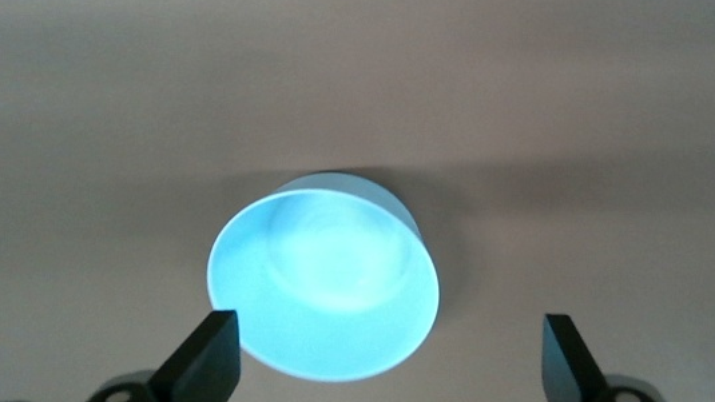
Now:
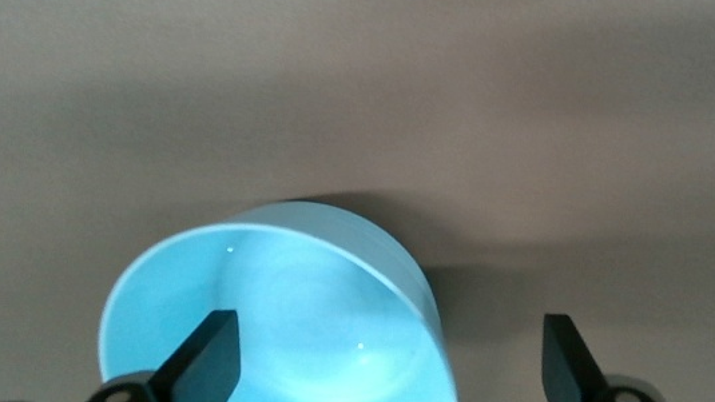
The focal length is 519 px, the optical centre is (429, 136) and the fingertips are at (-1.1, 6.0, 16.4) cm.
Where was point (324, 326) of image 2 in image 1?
[344, 254]
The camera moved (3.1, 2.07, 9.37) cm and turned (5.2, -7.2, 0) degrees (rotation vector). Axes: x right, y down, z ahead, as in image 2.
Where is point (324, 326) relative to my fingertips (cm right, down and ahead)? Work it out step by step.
Match in image 1: (344, 254)
Lens distortion: small
Corrected for the turn = (344, 254) rotated by (-5.2, 7.2, 0) degrees = (409, 303)
Parallax in x = 409 - 324 = 85 px
Pixels from centre = 409 - 429 = -20 px
Depth = (focal length × move right - pixels from centre × move ahead) / parallax = (519 × 3.1 - (-20) × 9.37) / 85 = (1608.9 - (-187.4)) / 85 = 1796.3 / 85 = 21.1 cm
Right of the camera = (x - centre x) × depth / focal length = (324 - 429) × 21.1 / 519 = -4.3 cm
Down from the camera = (y - centre y) × depth / focal length = (326 - 136) × 21.1 / 519 = 7.7 cm
Offset = (right, down, depth) - fingertips = (-4.3, 7.7, 21.1) - (-1.1, 6.0, 16.4) = (-3.2, 1.7, 4.7) cm
Would the fingertips close on that exact spot? no
